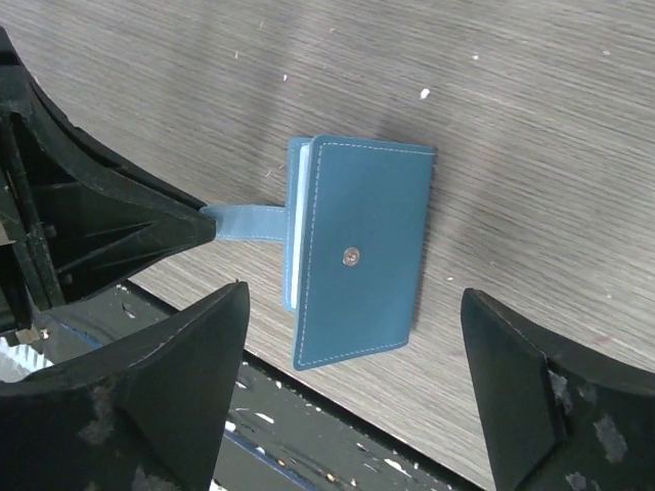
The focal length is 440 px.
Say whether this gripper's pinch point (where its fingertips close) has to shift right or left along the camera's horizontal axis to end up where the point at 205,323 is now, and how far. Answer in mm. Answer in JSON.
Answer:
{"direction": "left", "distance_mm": 38}

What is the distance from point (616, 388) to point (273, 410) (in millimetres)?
268

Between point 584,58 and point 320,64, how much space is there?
0.130 m

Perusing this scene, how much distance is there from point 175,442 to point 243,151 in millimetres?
203

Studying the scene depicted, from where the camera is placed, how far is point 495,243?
0.722 ft

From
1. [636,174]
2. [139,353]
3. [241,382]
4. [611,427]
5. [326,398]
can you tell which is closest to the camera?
[611,427]

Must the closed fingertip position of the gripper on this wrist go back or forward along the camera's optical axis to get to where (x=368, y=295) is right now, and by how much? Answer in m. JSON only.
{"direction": "forward", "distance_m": 0.062}

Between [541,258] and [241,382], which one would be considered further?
[241,382]

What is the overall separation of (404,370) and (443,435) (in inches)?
1.74

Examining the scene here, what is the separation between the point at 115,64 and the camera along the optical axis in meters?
0.300

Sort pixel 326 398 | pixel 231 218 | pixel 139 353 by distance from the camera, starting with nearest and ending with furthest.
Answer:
pixel 139 353 < pixel 231 218 < pixel 326 398

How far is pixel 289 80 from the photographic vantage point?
25.0cm

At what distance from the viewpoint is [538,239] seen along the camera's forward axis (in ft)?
0.693

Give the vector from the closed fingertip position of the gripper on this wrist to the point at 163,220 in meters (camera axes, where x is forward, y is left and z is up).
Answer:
(0.064, 0.085, 0.029)

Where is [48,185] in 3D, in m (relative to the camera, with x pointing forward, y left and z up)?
(0.166, 0.100, 0.022)

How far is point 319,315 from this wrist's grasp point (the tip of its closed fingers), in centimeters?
5.0

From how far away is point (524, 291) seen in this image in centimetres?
21.8

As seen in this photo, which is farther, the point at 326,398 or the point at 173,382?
the point at 326,398

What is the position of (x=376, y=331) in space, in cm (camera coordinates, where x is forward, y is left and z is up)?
(21.8, -2.4, -4.3)

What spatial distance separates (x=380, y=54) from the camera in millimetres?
227

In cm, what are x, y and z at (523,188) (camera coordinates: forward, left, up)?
(21.0, -9.6, 2.8)

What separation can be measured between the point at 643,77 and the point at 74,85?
13.49 inches

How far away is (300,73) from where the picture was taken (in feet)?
0.809

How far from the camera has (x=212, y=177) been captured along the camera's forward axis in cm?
28.5

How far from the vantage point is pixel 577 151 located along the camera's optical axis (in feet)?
0.646

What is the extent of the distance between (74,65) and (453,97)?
261 millimetres

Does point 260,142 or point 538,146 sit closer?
point 538,146
